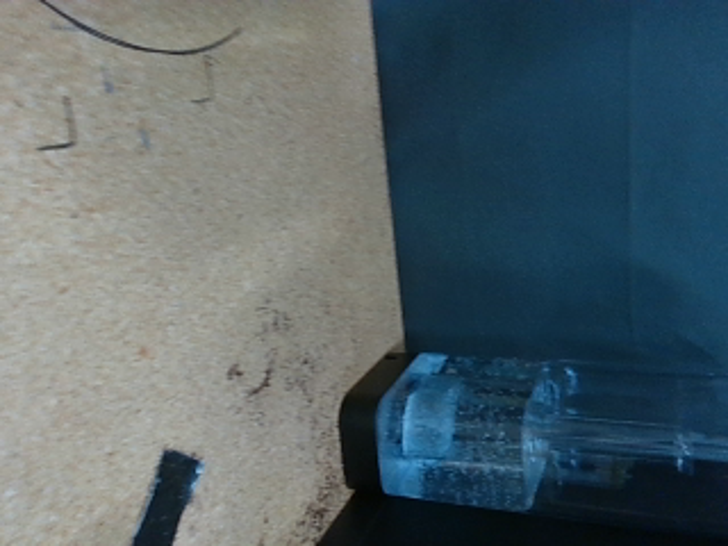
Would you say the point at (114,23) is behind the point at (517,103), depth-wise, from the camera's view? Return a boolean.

False

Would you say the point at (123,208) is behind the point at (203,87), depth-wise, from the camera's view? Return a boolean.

False

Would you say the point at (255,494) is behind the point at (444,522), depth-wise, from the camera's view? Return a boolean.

False

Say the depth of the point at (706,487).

About 453 mm.

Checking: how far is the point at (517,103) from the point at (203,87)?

About 262 mm.

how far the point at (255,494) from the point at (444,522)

About 146 mm.

